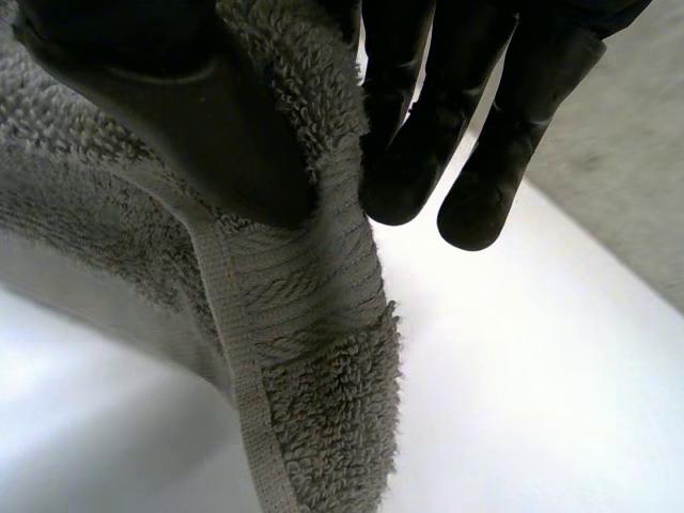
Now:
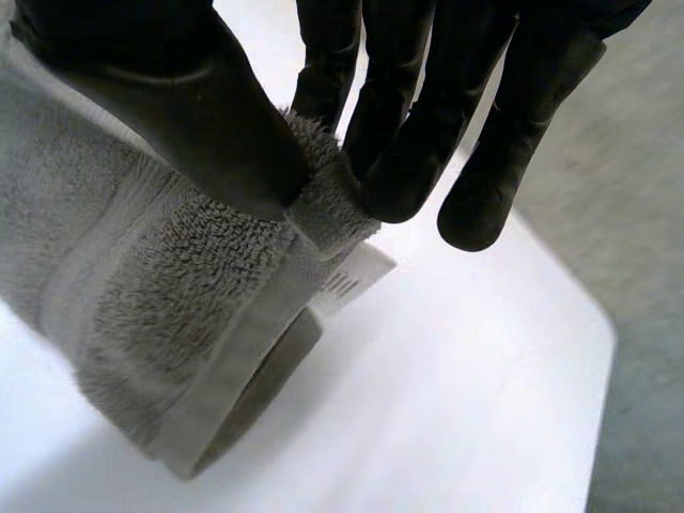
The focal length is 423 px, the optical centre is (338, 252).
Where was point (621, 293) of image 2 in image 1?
out of view
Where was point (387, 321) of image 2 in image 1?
[610, 464]
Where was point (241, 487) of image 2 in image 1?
out of view
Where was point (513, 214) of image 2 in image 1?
[670, 307]
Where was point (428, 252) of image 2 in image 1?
[614, 362]
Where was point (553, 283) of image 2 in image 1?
out of view
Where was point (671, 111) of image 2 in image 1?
out of view
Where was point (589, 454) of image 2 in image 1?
out of view
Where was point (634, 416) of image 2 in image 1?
out of view
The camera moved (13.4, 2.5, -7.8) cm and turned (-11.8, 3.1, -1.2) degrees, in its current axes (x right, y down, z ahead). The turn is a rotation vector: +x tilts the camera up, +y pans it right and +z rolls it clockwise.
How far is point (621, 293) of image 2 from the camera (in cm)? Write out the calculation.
Same point in image 1: out of view, so can't triangulate
Depth: about 62.1 cm
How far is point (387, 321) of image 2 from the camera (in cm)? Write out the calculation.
Same point in image 1: (610, 464)
Lens distortion: small
Corrected for the turn = (610, 464) rotated by (11.8, -3.1, 1.2) degrees = (557, 364)
Shift in x = 557 - 387 = 170 px
Pixels from centre = 557 - 338 = 219 px
Depth = (focal length * move right - pixels from centre * move ahead) / shift = (423 * 13.4 - 219 * (-7.8)) / 170 = (5668.2 - (-1708.2)) / 170 = 7376.4 / 170 = 43.4 cm
